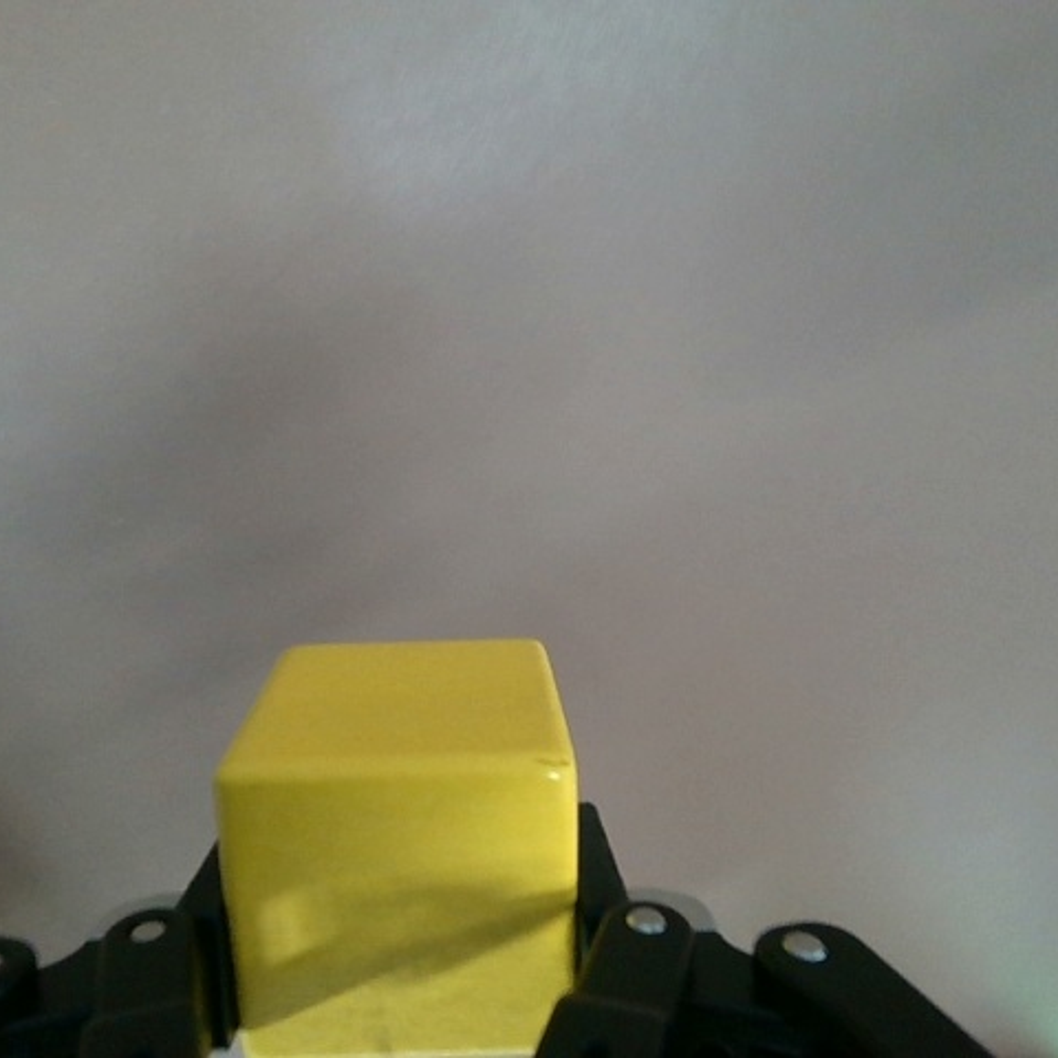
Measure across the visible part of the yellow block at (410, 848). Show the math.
True size ~ 4.9 cm
Edges: (222, 851), (574, 847)
Size in pixels = sqrt((574 - 222)**2 + (851 - 847)**2) = 352 px
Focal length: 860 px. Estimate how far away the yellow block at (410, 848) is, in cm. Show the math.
Distance = focal length * true size / size in pixels = 860 * 4.9 / 352 = 12.0 cm
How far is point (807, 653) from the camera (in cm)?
41.4
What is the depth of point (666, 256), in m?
0.339
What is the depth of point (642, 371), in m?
0.356
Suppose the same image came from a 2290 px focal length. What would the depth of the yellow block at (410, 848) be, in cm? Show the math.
Distance = focal length * true size / size in pixels = 2290 * 4.9 / 352 = 31.9 cm
